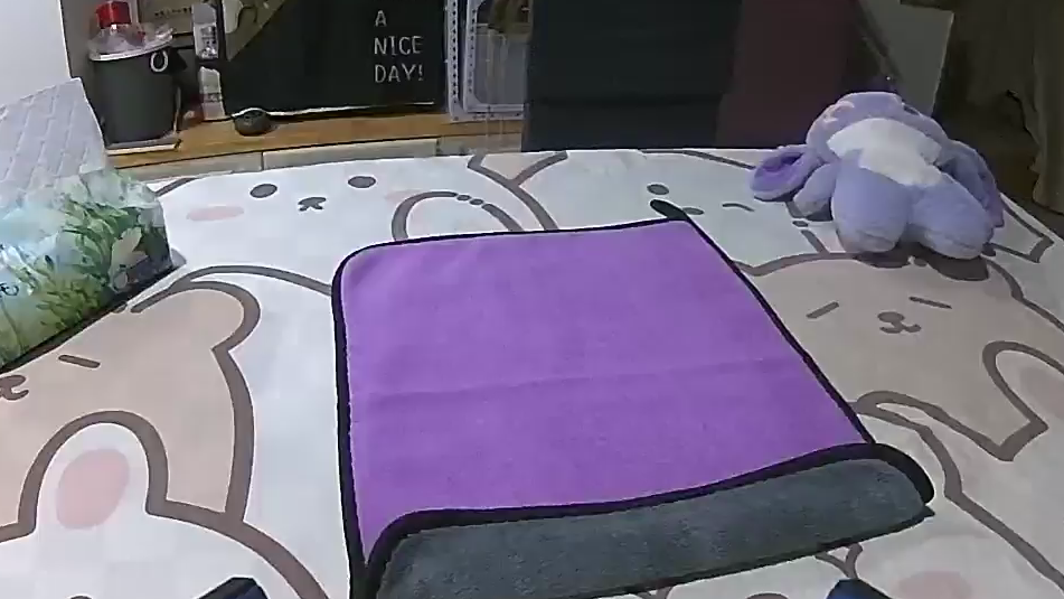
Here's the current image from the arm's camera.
What's the grasp width for the grey underside @ (489, 567)? (in m) Just the number. 0.038
Does the purple towel or the grey underside @ (489, 567) sit farther from the camera? purple towel
Which is the more distant of the purple plush toy and the tissue pack @ (41, 234)? purple plush toy
